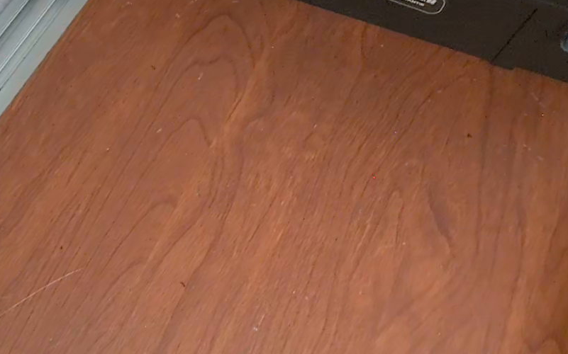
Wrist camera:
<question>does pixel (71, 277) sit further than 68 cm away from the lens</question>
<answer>Nope.</answer>
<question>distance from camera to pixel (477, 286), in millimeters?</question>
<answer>Depth: 299 mm.</answer>
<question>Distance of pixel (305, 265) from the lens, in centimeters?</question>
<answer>Close to 30.8 cm.</answer>
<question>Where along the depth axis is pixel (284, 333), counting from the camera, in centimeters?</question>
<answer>It's roughly 30.1 cm from the lens.</answer>
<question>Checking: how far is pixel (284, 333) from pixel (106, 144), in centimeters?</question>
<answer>approx 15.9 cm</answer>
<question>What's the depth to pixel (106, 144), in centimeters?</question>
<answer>That's 32.9 cm.</answer>
